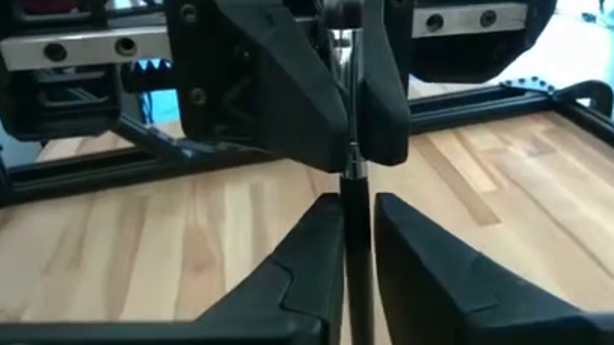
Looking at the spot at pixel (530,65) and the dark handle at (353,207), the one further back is the spot at pixel (530,65).
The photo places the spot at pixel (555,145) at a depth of 57cm.
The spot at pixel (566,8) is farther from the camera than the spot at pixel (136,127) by 328cm.
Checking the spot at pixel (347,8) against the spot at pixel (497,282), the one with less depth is the spot at pixel (497,282).
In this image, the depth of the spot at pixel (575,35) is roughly 343cm.
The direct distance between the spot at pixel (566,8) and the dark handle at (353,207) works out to 453cm.
